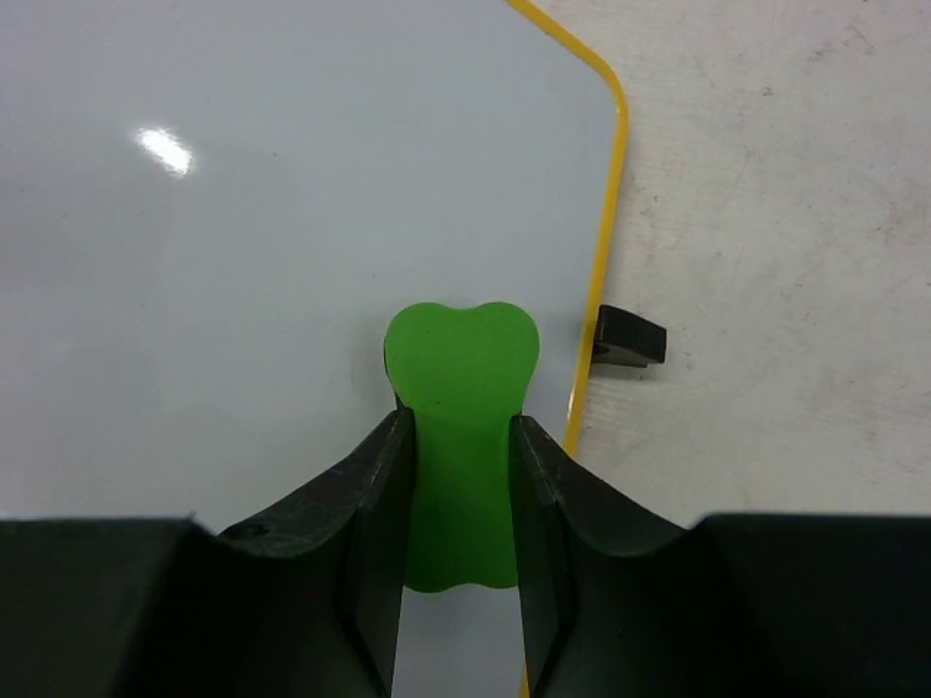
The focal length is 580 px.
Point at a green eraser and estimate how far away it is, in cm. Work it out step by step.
Pixel: (460, 367)
Endpoints: (461, 310), (461, 583)
Span in the image = 583 - 310 = 273 px
Actual span ~ 6.7 cm
Distance = focal length * actual span / span in the image = 580 * 6.7 / 273 = 14.2 cm
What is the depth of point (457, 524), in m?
0.139
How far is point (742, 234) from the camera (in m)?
0.224
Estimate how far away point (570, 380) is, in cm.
19.4
